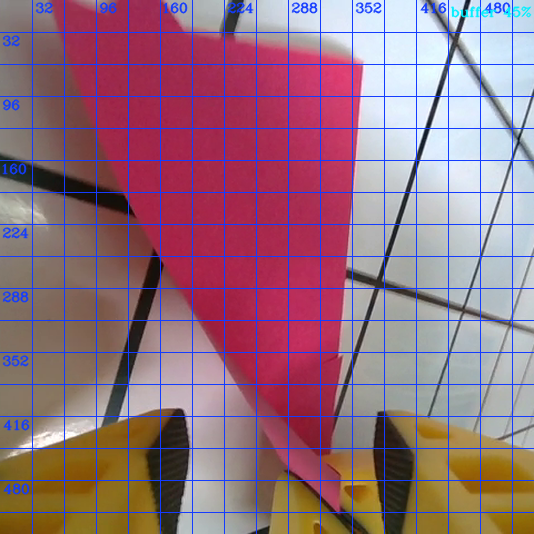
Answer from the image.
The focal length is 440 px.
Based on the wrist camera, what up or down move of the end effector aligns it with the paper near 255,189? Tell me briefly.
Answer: About 4.0cm up.
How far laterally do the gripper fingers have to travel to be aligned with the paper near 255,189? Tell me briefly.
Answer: Estimate: 0.7cm left.
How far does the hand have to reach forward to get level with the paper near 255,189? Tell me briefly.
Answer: 4.3cm in the pointing direction.
